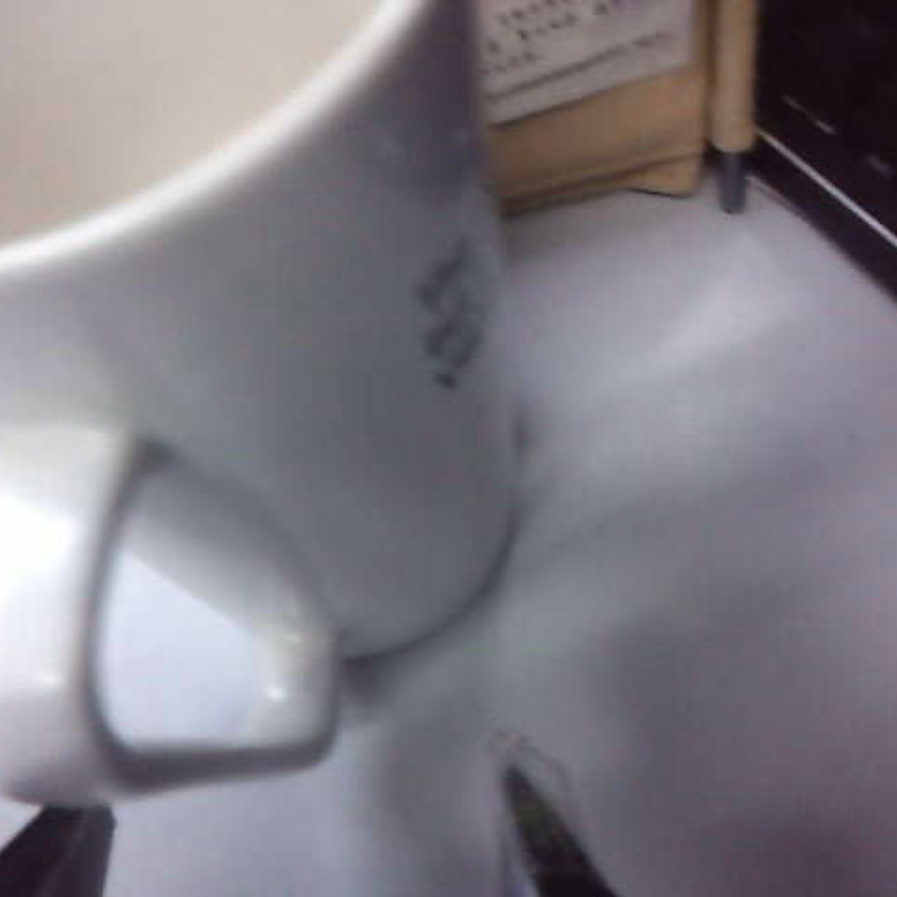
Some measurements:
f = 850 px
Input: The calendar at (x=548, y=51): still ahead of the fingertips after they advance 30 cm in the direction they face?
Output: nope
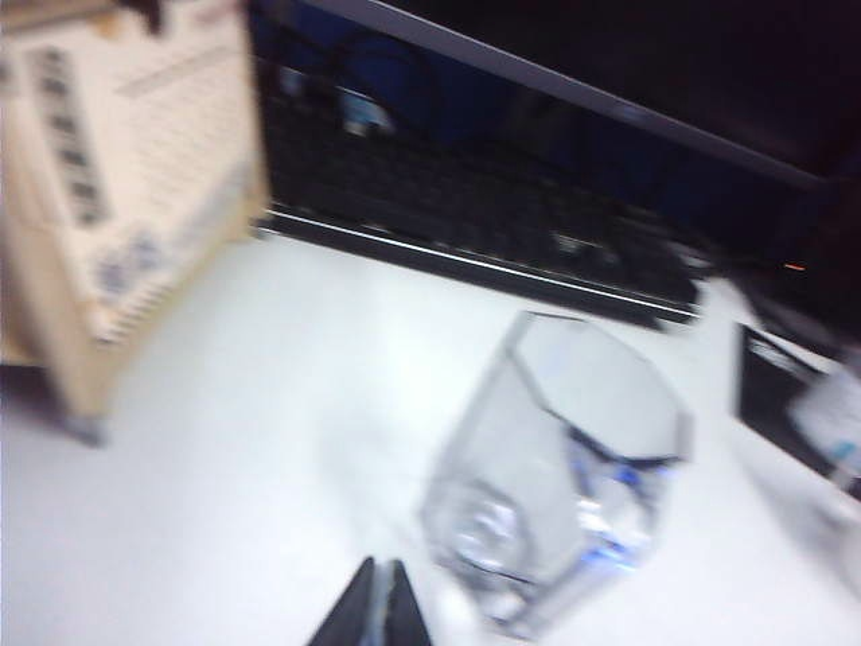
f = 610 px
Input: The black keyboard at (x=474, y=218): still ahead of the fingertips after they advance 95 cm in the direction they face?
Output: nope
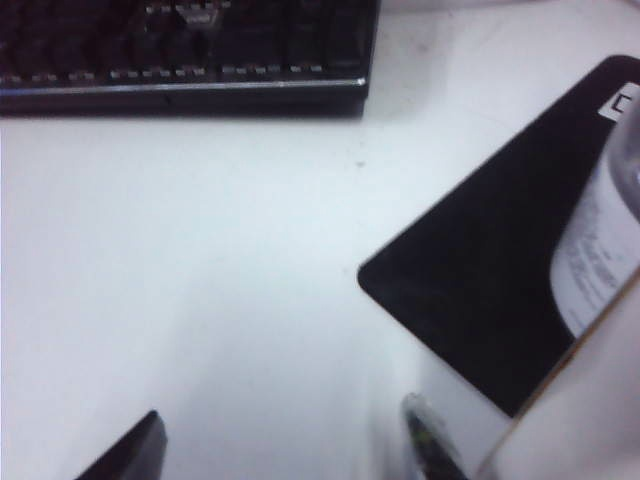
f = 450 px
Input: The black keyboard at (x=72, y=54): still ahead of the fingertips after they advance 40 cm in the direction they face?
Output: nope
